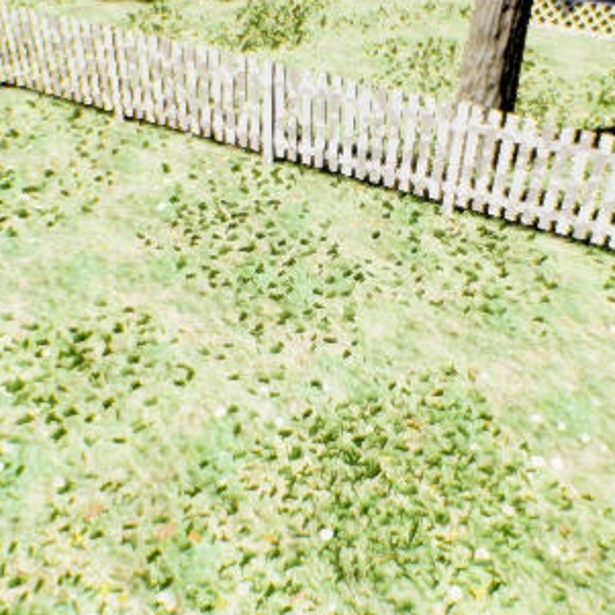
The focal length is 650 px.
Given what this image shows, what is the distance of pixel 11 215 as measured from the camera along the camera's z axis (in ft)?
24.6

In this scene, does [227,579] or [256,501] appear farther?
[256,501]

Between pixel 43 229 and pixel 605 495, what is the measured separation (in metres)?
6.03

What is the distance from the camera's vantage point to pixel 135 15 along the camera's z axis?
554 inches

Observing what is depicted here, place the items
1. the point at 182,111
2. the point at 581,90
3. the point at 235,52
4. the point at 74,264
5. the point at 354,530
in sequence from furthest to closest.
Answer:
the point at 235,52 > the point at 581,90 > the point at 182,111 > the point at 74,264 > the point at 354,530

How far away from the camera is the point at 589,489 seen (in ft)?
15.7

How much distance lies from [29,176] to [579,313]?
661 cm

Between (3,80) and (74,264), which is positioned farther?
(3,80)

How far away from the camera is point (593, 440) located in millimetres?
5125

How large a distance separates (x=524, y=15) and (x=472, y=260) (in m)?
3.15

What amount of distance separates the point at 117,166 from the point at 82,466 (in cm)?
471

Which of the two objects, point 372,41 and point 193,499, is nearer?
point 193,499

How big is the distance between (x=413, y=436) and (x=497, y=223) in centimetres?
348

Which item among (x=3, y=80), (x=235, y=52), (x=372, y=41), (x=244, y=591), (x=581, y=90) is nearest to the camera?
(x=244, y=591)

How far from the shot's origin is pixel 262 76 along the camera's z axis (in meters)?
7.94

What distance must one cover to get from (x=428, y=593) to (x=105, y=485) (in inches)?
88.8

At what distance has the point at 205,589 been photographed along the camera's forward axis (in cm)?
423

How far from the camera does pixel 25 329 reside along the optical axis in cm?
601

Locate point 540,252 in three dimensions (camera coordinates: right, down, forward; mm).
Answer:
(2624, -644, 7148)

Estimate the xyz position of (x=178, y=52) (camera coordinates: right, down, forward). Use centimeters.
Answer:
(-166, -336, 831)

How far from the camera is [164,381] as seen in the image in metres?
5.53

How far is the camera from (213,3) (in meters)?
15.2

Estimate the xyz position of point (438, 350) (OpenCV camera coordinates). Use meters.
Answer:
(1.19, 0.36, 5.89)
